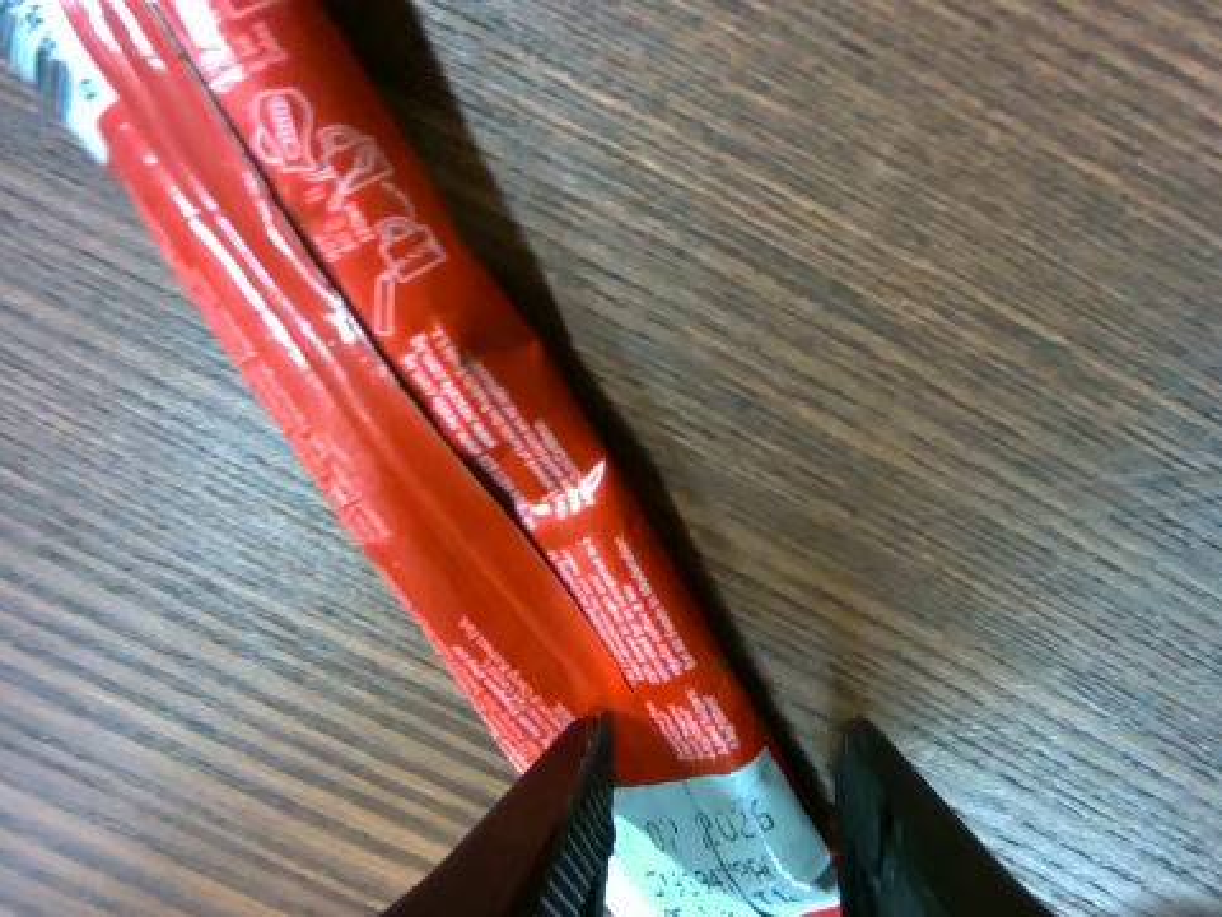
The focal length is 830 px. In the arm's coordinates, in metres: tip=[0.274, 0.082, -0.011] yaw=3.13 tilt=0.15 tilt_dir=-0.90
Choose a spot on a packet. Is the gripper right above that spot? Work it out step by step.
Packet: pixel (207, 90)
Where the gripper would land: (721, 759)
Offset right in the image ≈ -0.049 m
Offset up in the image ≈ 0.071 m
Image right, in the arm's axes = (cos(yaw), sin(yaw)) = (cos(3.13), sin(3.13)) = (-1.000, 0.012)
Image up, in the arm's axes = (-sin(yaw), cos(yaw)) = (-0.012, -1.000)
Move = offset right × image right + offset up × image up = -0.049 × (-1.000, 0.012) + 0.071 × (-0.012, -1.000) = (0.048, -0.072) m
New position = tip + move = (0.274, 0.082) + (0.048, -0.072) = (0.322, 0.010) m
Distance to move = √(0.048² + (-0.072)²) = 0.087 m
Lined up (within 0.02 m)? 0.087 ≥ 0.02, so no
